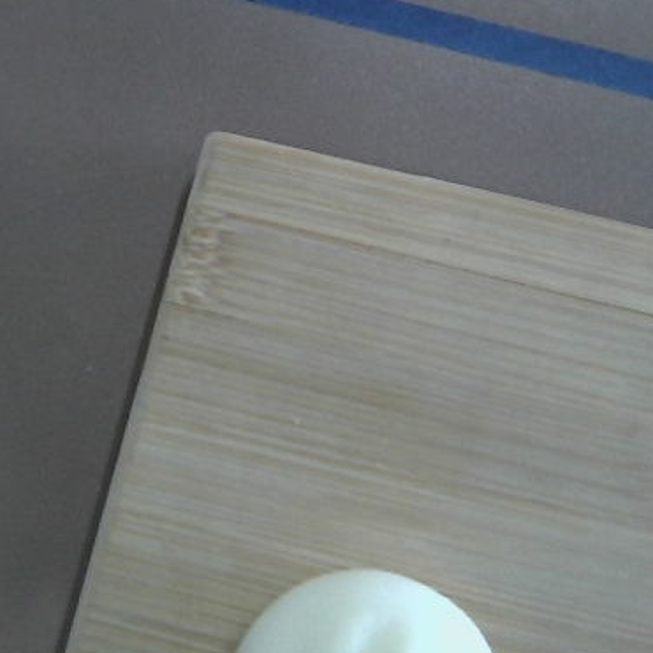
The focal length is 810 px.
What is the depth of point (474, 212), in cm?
18.5
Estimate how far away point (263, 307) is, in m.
0.181
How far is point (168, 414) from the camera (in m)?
0.177
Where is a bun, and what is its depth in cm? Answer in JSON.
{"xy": [366, 645], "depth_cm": 15.3}
